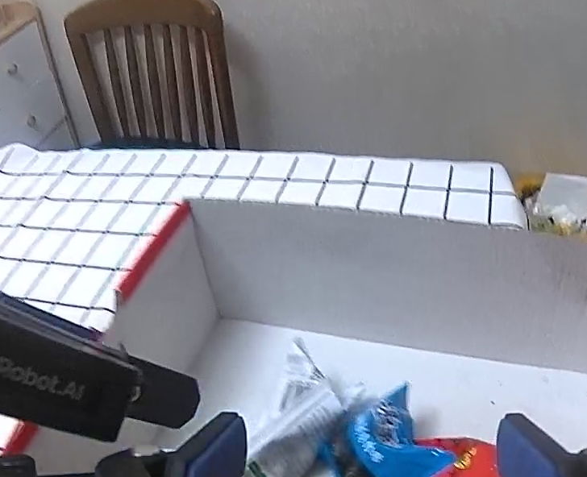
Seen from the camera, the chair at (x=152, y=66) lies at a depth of 4.1 feet.
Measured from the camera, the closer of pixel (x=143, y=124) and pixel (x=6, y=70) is pixel (x=6, y=70).
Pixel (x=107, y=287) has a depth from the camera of 1.6 feet.
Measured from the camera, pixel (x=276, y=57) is 4.0 feet away.
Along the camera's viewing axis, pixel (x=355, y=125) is 4.2 feet out.
